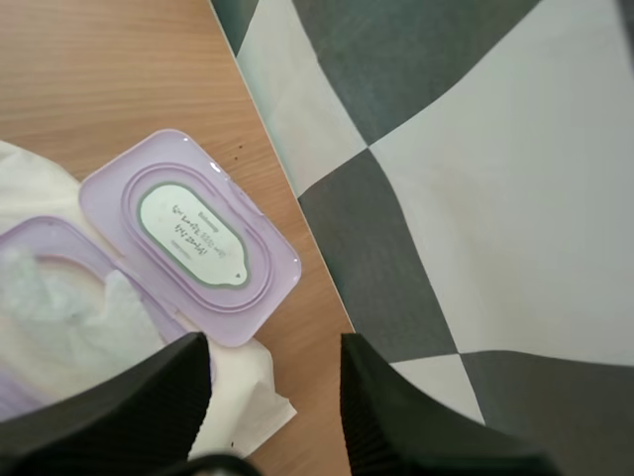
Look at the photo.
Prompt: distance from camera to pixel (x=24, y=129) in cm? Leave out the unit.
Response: 21.6

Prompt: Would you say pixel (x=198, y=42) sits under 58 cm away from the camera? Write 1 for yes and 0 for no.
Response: 1

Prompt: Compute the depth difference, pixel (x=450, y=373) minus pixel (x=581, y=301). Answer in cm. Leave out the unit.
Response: 8.5

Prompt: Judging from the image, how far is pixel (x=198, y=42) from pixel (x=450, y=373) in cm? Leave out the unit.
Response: 29.9

